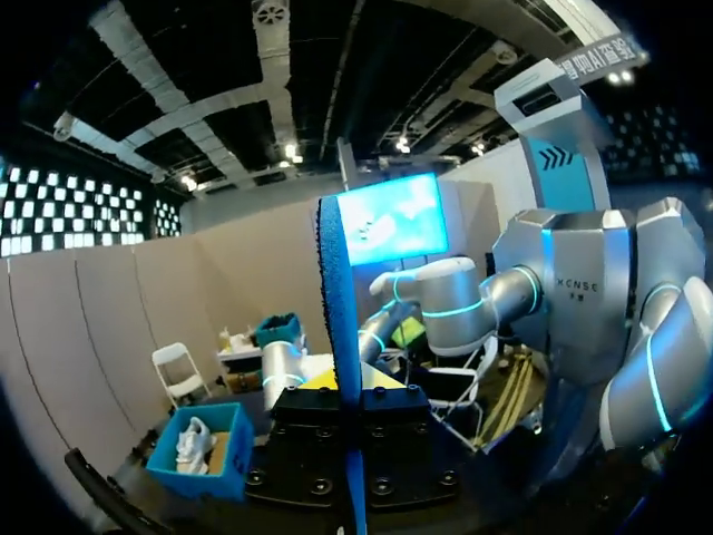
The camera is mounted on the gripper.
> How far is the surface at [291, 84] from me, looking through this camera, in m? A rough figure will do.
Around 3.2 m.
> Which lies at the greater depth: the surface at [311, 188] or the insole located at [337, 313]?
The surface at [311, 188].
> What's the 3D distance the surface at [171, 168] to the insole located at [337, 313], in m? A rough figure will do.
Around 7.2 m.
